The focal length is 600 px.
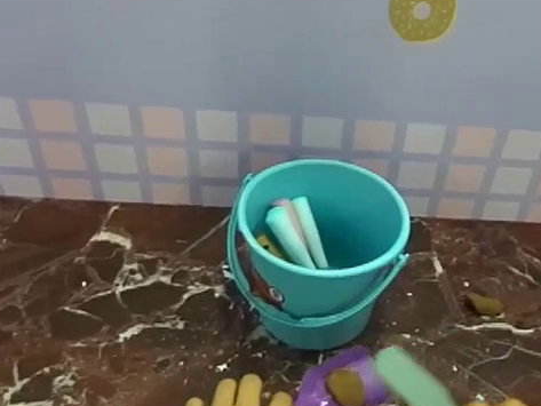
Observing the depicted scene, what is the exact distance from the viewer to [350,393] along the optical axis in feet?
1.98

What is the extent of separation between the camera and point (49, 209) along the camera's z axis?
98.8 cm

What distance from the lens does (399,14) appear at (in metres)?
0.79

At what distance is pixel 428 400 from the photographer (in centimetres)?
53.8

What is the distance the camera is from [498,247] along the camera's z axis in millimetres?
935

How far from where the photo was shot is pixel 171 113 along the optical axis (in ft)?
2.95

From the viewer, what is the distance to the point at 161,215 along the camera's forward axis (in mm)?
981

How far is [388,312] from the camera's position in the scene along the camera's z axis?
835 millimetres

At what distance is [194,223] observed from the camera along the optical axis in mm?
970
